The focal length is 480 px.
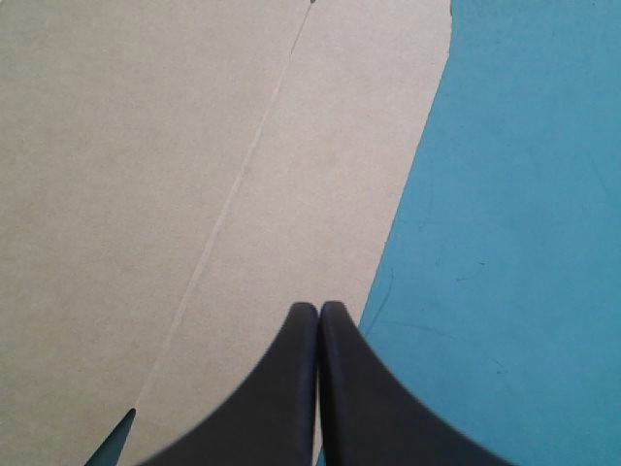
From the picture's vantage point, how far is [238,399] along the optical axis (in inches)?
3.04

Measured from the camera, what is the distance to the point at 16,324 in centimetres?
26.5

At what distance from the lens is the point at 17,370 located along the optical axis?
260 mm

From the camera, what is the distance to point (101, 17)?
314 millimetres

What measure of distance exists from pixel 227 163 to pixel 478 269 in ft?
0.556

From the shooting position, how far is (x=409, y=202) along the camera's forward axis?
1.001ft

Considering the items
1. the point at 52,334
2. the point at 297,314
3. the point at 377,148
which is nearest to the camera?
the point at 297,314

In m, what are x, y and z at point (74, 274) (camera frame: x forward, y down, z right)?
(0.274, 0.036, -0.134)

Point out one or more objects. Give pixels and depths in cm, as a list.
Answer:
- strip (524, 244): 30.6 cm

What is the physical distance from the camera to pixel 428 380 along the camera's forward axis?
280mm

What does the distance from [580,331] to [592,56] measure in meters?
0.193

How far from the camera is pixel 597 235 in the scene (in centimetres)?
31.2

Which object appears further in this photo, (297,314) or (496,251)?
(496,251)

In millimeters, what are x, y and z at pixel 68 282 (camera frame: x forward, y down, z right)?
(273, 40, -136)

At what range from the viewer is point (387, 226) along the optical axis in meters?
0.300

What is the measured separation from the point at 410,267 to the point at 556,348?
99 mm
